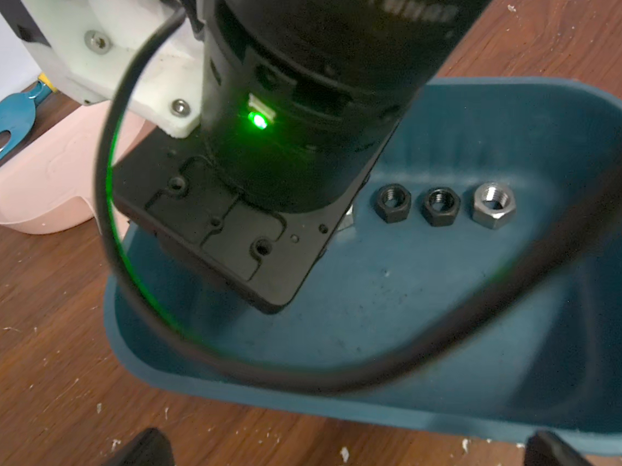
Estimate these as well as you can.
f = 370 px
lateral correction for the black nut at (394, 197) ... Right.
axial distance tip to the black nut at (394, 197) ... 0.16 meters.
